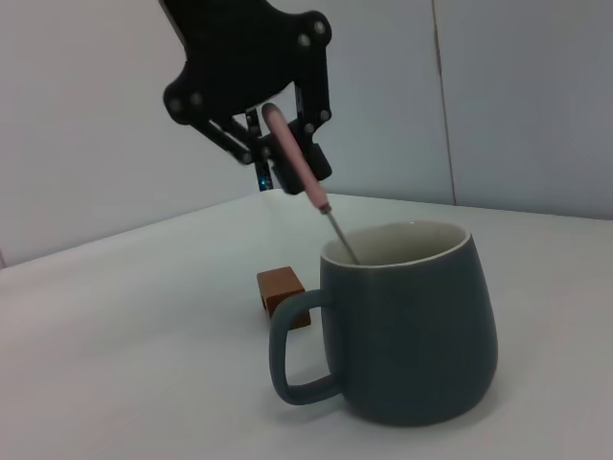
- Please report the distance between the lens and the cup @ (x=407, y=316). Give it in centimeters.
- That's 27.2 cm.
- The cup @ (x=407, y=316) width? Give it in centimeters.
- Best guess: 11.2 cm.
